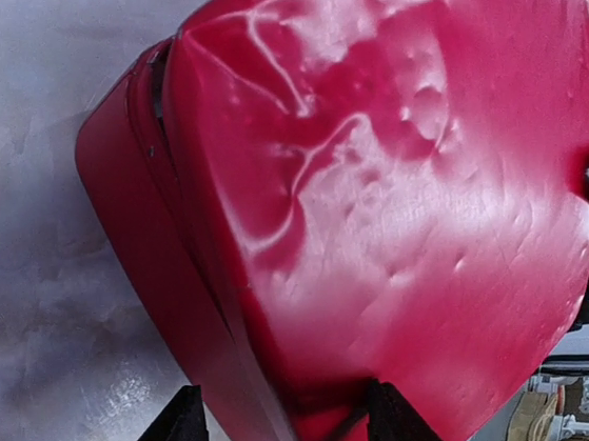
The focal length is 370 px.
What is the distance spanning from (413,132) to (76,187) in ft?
0.346

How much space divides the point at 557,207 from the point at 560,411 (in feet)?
4.422

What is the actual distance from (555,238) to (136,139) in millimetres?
153

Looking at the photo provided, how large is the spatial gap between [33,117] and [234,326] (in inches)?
3.82

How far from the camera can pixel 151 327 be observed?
0.126 metres

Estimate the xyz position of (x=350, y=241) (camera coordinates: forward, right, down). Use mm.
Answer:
(76, 11, 4)

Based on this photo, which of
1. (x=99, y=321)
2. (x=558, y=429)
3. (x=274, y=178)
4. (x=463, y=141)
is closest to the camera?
(x=274, y=178)

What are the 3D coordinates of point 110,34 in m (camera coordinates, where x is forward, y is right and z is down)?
(0.121, -0.072, -0.073)

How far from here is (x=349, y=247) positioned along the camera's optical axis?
0.249 feet

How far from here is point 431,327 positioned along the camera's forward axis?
9.6 cm

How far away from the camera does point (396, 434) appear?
2.74 inches

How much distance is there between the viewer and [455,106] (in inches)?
3.27

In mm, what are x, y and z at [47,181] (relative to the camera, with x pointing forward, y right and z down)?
(104, -81, -13)

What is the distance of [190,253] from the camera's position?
0.080 meters

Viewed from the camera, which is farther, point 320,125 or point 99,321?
point 99,321

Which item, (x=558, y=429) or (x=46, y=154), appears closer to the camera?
(x=46, y=154)

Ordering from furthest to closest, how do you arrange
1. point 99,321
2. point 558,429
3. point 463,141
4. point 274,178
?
point 558,429
point 99,321
point 463,141
point 274,178

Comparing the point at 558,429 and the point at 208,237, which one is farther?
the point at 558,429

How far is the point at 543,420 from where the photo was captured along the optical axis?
556 millimetres

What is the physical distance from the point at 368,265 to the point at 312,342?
20mm

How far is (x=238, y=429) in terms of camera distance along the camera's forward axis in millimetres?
125

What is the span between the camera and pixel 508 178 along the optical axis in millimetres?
100

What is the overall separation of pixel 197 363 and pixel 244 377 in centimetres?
2.9
